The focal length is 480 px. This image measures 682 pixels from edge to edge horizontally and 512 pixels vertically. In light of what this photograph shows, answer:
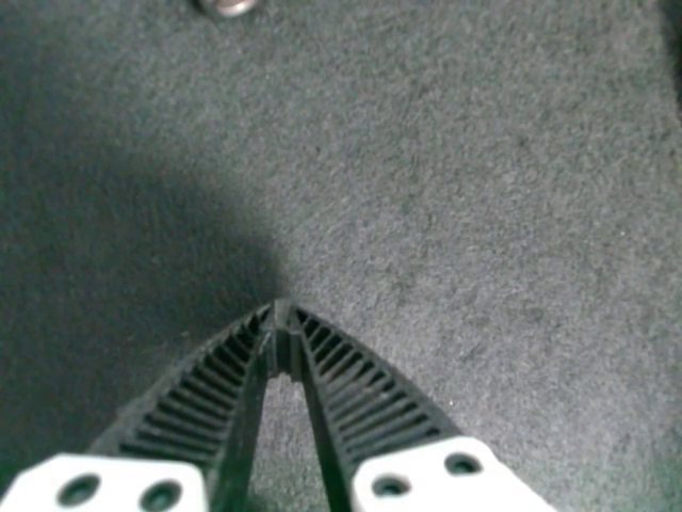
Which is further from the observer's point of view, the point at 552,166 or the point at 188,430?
the point at 552,166

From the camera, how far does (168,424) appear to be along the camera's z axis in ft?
0.272

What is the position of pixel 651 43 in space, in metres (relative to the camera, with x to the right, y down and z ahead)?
(0.084, -0.054, 0.126)

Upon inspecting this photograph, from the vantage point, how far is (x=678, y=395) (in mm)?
134

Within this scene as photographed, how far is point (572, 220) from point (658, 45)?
2.00 inches

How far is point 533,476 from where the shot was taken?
0.131 m

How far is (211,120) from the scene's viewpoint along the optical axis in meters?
0.116

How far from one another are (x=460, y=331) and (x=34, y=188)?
109 millimetres

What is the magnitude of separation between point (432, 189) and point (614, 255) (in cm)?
5.3

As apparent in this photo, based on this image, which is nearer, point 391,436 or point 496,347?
point 391,436

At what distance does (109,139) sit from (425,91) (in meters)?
0.077

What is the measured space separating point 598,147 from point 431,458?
9.5 centimetres

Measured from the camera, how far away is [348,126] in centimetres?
11.9

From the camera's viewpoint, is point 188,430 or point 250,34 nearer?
point 188,430

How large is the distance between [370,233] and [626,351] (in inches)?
3.05

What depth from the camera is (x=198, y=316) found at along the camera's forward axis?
0.394 feet

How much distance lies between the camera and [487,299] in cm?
12.7

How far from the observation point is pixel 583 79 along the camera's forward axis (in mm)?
124

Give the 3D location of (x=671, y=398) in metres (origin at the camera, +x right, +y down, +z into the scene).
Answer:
(0.094, 0.041, 0.134)

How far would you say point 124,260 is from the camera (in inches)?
4.60

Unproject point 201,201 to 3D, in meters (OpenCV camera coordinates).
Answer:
(-0.031, -0.012, 0.117)
